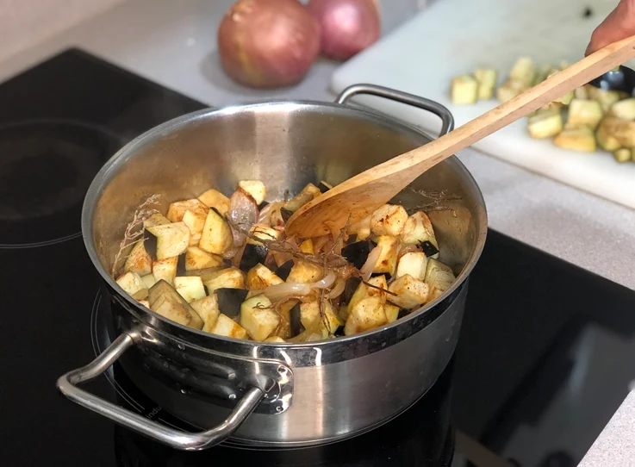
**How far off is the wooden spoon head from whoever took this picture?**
Roughly 27.1 inches from the viewpoint.

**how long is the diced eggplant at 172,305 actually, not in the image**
I'd say 1.5 inches.

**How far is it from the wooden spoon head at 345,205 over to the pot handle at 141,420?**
Just about 8.6 inches.

